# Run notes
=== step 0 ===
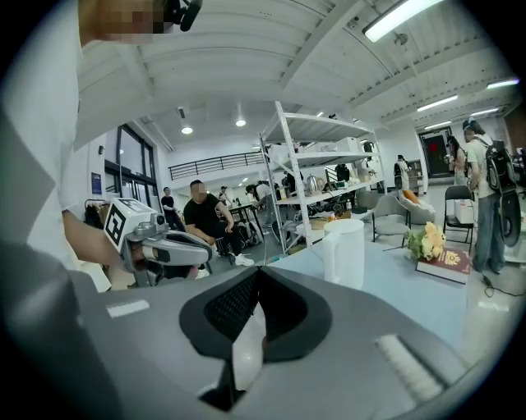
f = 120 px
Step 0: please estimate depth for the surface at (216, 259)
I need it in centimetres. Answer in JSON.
{"result_cm": 191}
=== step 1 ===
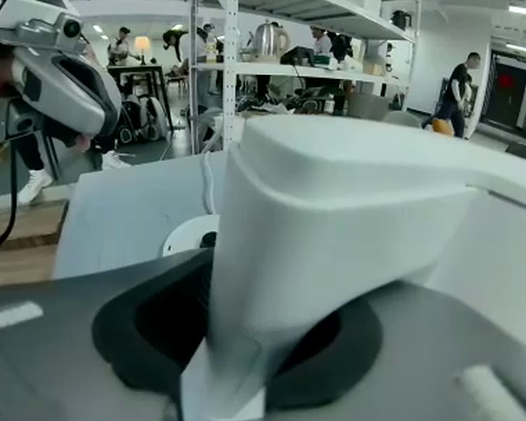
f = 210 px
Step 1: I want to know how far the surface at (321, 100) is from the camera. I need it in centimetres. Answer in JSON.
{"result_cm": 150}
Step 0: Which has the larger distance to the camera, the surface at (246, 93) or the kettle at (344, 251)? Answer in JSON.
{"result": "surface at (246, 93)"}
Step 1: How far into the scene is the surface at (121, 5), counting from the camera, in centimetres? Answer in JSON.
{"result_cm": 321}
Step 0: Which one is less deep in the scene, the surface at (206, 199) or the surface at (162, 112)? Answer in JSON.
{"result": "surface at (206, 199)"}
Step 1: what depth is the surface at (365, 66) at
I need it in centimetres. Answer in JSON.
{"result_cm": 124}
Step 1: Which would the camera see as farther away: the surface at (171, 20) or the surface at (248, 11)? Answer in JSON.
{"result": "surface at (171, 20)"}
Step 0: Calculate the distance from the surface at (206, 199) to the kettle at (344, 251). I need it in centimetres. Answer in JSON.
{"result_cm": 159}
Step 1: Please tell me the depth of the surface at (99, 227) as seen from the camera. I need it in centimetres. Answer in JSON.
{"result_cm": 32}
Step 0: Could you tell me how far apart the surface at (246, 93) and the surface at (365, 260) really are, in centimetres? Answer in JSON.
{"result_cm": 233}
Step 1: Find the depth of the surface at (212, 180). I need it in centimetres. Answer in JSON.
{"result_cm": 47}
